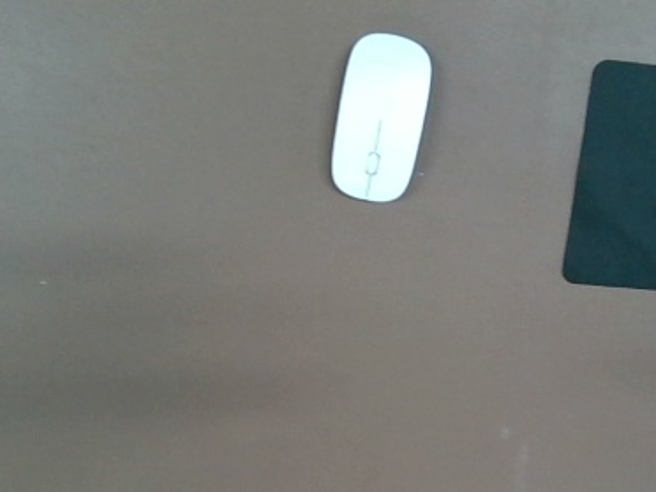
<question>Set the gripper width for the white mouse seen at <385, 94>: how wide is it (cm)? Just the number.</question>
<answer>5.9</answer>
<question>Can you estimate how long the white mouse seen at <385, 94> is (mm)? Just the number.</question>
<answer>114</answer>
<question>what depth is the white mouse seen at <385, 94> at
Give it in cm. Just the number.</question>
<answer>47.6</answer>
